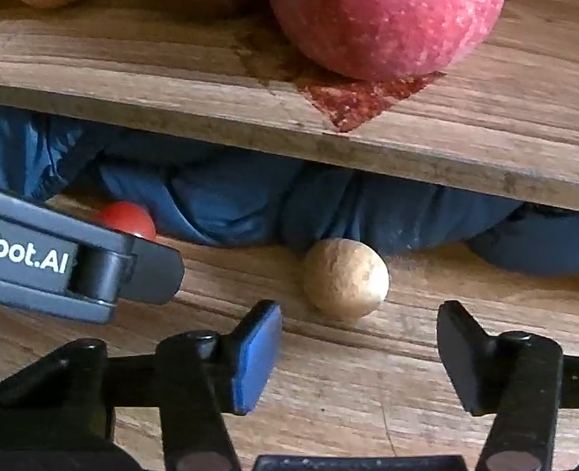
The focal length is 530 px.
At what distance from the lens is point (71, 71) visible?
17.0cm

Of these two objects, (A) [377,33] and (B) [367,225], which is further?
(B) [367,225]

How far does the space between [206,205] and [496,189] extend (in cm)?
10.4

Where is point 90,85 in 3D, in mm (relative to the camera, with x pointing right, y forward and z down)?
(-68, 164, -48)

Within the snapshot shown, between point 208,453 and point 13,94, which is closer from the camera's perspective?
point 208,453

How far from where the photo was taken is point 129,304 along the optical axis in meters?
0.193

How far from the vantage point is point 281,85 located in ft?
0.509

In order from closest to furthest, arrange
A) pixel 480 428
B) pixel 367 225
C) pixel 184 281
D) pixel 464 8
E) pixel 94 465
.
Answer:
1. pixel 94 465
2. pixel 464 8
3. pixel 480 428
4. pixel 367 225
5. pixel 184 281

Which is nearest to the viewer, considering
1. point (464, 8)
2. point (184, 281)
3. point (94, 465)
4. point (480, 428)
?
point (94, 465)

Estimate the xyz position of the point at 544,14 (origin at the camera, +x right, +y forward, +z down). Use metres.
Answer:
(0.094, 0.169, -0.082)

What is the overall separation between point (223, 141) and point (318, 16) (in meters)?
0.050

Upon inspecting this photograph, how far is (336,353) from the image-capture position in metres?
0.176

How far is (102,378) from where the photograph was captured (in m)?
0.084

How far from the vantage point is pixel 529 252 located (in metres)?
0.174

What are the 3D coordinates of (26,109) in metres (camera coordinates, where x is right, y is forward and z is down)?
(-0.101, 0.179, -0.045)

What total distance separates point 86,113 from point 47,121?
33mm

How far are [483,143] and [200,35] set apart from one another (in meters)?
0.102

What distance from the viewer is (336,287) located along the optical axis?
0.170 metres

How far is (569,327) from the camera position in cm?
17.1

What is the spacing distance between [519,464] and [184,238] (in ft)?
0.545

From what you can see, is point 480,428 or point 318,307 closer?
point 480,428

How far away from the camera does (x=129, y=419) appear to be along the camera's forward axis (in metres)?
0.166
